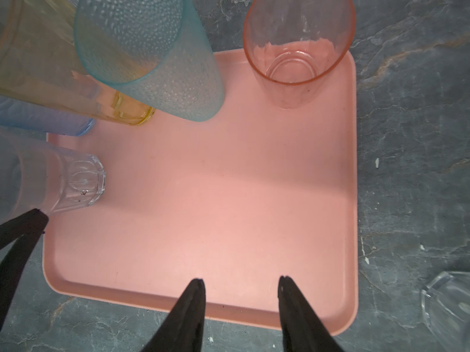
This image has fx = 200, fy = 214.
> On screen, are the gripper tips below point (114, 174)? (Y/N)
Y
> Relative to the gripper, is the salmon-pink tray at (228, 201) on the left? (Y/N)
Y
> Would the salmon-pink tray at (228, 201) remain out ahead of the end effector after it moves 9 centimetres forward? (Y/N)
Y
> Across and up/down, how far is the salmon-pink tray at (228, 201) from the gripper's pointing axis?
left 1.1 centimetres, down 3.7 centimetres
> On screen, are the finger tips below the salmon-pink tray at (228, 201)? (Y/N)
Y
